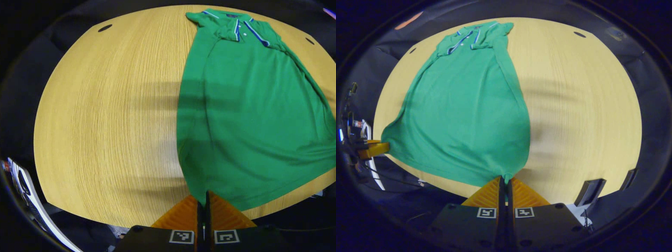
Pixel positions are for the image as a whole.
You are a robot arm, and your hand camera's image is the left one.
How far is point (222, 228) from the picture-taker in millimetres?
62

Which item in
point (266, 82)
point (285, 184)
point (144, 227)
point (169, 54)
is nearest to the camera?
point (144, 227)

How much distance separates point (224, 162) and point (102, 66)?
325 millimetres

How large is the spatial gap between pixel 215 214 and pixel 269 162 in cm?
14.9

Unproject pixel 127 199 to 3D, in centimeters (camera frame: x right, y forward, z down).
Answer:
(-7.5, 18.6, 12.7)

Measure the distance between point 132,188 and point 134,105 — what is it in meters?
0.15

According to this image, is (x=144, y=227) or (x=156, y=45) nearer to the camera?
(x=144, y=227)

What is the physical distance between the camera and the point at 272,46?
22.3 cm

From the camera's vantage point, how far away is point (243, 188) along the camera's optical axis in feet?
0.54

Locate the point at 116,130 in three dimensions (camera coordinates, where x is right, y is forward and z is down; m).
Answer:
(-0.085, 0.215, 0.006)

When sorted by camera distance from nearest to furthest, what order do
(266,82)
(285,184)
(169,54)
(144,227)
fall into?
1. (144,227)
2. (285,184)
3. (266,82)
4. (169,54)

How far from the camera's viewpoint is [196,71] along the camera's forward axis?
226 mm

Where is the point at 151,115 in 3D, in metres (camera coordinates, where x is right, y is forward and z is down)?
(-0.026, 0.215, -0.018)

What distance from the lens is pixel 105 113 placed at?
0.22 meters

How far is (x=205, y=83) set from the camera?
218 mm

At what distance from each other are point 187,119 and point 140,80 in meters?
0.12

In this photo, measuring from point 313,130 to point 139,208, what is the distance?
1.212 feet

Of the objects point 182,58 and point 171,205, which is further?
point 182,58

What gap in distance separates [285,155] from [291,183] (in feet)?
0.21

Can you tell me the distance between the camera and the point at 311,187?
5.23 inches

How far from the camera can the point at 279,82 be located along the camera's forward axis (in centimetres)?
19.6

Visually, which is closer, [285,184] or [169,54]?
[285,184]

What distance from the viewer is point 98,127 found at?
8.62 inches
